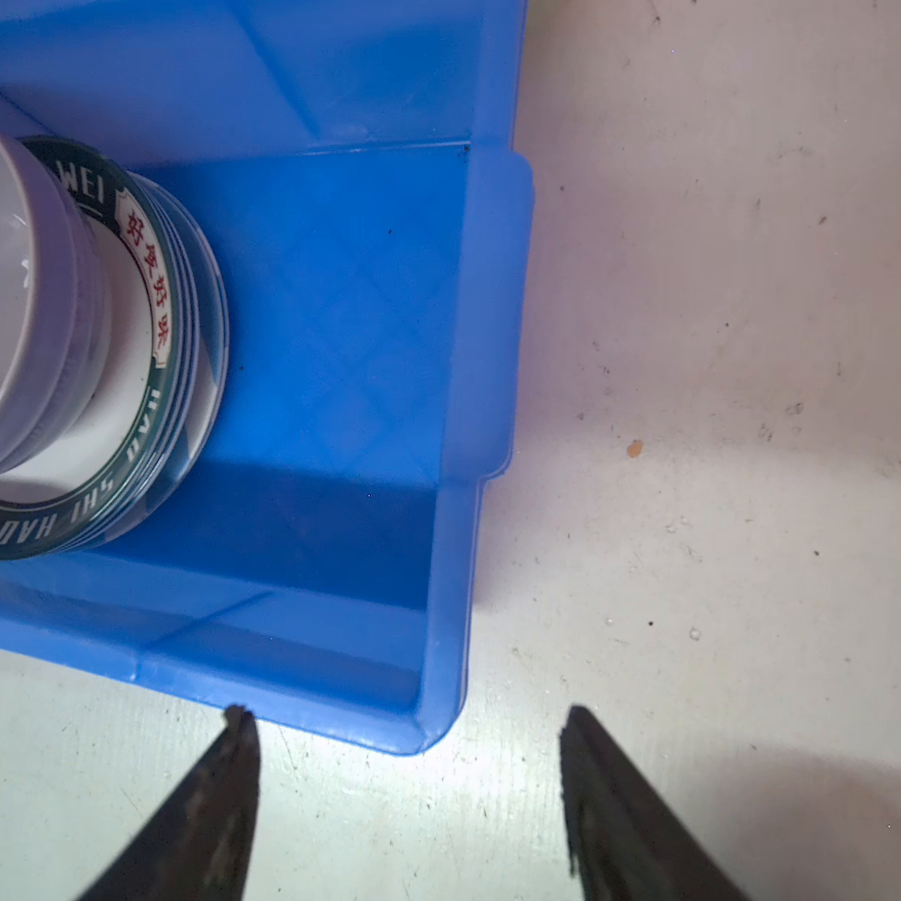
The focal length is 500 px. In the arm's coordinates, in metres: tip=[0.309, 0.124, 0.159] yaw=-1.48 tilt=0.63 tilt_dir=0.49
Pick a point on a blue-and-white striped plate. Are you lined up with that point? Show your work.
Blue-and-white striped plate: pixel (209, 335)
Spot straight below the gripper: (454, 654)
Error right in the picture ≈ -0.135 m
Error up in the picture ≈ 0.120 m
Picture right, in the arm's axes = (cos(yaw), sin(yaw)) = (cos(-1.48), sin(-1.48)) = (0.091, -0.996)
Picture up, in the arm's axes = (-sin(yaw), cos(yaw)) = (0.996, 0.091)
Move = error right × picture right + error up × picture up = -0.135 × (0.091, -0.996) + 0.120 × (0.996, 0.091) = (0.107, 0.145) m
Target = tip + move = (0.309, 0.124) + (0.107, 0.145) = (0.416, 0.269) m
Distance to move = √(0.107² + 0.145²) = 0.180 m
Lined up (within 0.02 m)? 0.180 ≥ 0.02, so no
